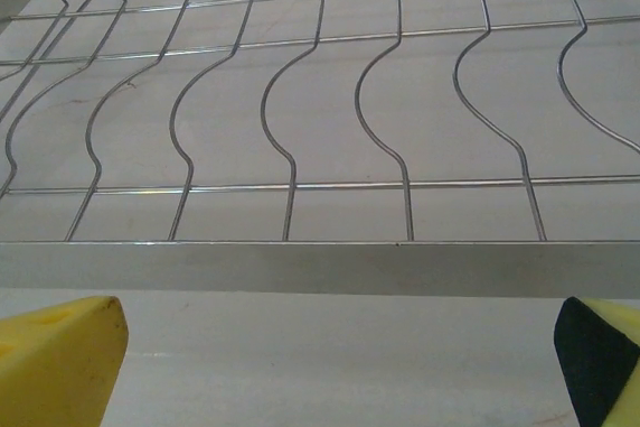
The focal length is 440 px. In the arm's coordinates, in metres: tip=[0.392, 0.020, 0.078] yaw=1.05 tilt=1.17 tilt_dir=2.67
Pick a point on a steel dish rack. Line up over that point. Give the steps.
Steel dish rack: at (344, 93)
Where the gripper would land: (365, 392)
Offset right in the picture ≈ -0.006 m
Offset up in the picture ≈ 0.139 m
Picture right, in the arm's axes = (cos(yaw), sin(yaw)) = (cos(1.05), sin(1.05)) = (0.498, 0.867)
Picture up, in the arm's axes = (-sin(yaw), cos(yaw)) = (-0.867, 0.498)
Move = offset right × picture right + offset up × picture up = -0.006 × (0.498, 0.867) + 0.139 × (-0.867, 0.498) = (-0.124, 0.064) m
New position = tip + move = (0.392, 0.020) + (-0.124, 0.064) = (0.268, 0.084) m
Distance to move = √((-0.124)² + 0.064²) = 0.140 m
Lined up already (within 0.02 m)? 0.140 ≥ 0.02, so no
